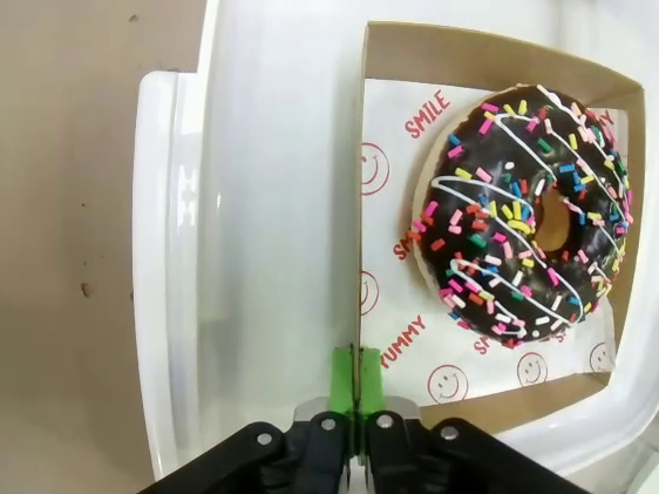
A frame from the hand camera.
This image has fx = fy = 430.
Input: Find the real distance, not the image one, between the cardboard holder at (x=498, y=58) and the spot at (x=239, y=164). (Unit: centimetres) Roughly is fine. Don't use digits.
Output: Ten centimetres
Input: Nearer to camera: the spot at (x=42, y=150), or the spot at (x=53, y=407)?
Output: The spot at (x=42, y=150)
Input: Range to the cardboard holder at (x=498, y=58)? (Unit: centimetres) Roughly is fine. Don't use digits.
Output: Thirteen centimetres
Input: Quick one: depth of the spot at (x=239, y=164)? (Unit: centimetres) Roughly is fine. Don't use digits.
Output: Fourteen centimetres
